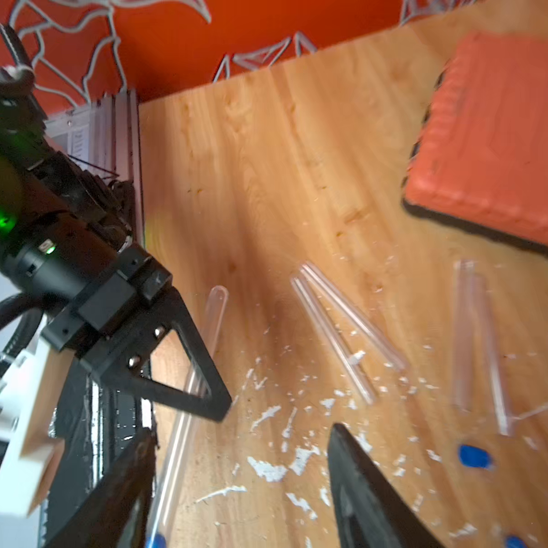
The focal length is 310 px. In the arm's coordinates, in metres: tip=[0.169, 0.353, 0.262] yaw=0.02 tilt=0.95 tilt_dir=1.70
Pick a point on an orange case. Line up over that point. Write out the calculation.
Orange case: pixel (506, 176)
Going straight down, the gripper lands at: (280, 440)
Error right in the image ≈ 0.254 m
Error up in the image ≈ 0.235 m
Image right, in the arm's axes = (cos(yaw), sin(yaw)) = (cos(0.02), sin(0.02)) = (1.000, 0.020)
Image up, in the arm's axes = (-sin(yaw), cos(yaw)) = (-0.020, 1.000)
Move = error right × image right + error up × image up = 0.254 × (1.000, 0.020) + 0.235 × (-0.020, 1.000) = (0.249, 0.240) m
Target = tip + move = (0.169, 0.353) + (0.249, 0.240) = (0.418, 0.593) m
Distance to move = √(0.249² + 0.240²) = 0.346 m
Lined up already (within 0.02 m)? 0.346 ≥ 0.02, so no
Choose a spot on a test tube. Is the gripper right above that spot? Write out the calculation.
Test tube: pixel (317, 314)
Going straight down, the gripper lands at: (280, 440)
Error right in the image ≈ 0.048 m
Error up in the image ≈ 0.120 m
Image right, in the arm's axes = (cos(yaw), sin(yaw)) = (cos(0.02), sin(0.02)) = (1.000, 0.020)
Image up, in the arm's axes = (-sin(yaw), cos(yaw)) = (-0.020, 1.000)
Move = error right × image right + error up × image up = 0.048 × (1.000, 0.020) + 0.120 × (-0.020, 1.000) = (0.046, 0.121) m
Target = tip + move = (0.169, 0.353) + (0.046, 0.121) = (0.215, 0.474) m
Distance to move = √(0.046² + 0.121²) = 0.129 m
Lined up (within 0.02 m)? 0.129 ≥ 0.02, so no
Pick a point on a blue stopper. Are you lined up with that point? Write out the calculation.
Blue stopper: pixel (472, 455)
Going straight down, the gripper lands at: (280, 440)
Error right in the image ≈ 0.172 m
Error up in the image ≈ -0.009 m
Image right, in the arm's axes = (cos(yaw), sin(yaw)) = (cos(0.02), sin(0.02)) = (1.000, 0.020)
Image up, in the arm's axes = (-sin(yaw), cos(yaw)) = (-0.020, 1.000)
Move = error right × image right + error up × image up = 0.172 × (1.000, 0.020) + (-0.009) × (-0.020, 1.000) = (0.172, -0.006) m
Target = tip + move = (0.169, 0.353) + (0.172, -0.006) = (0.341, 0.347) m
Distance to move = √(0.172² + (-0.006)²) = 0.172 m
Lined up (within 0.02 m)? 0.172 ≥ 0.02, so no
